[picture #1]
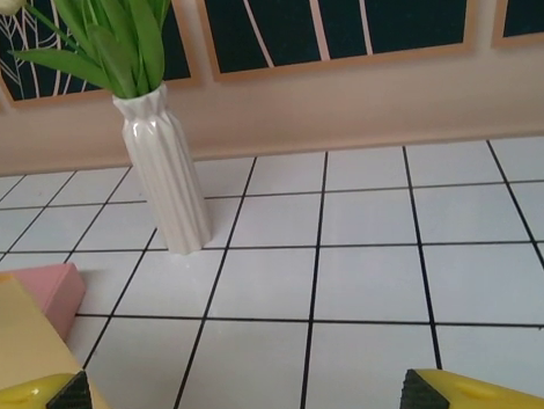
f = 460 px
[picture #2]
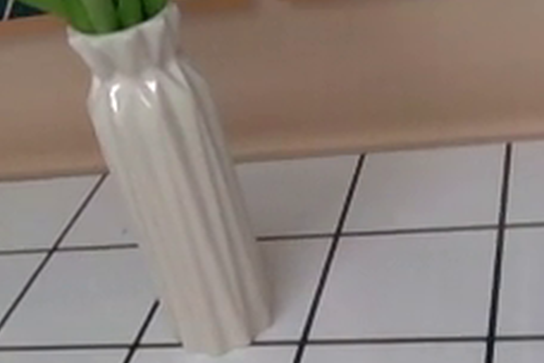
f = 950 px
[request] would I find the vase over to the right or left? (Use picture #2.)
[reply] left
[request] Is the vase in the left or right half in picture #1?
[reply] left
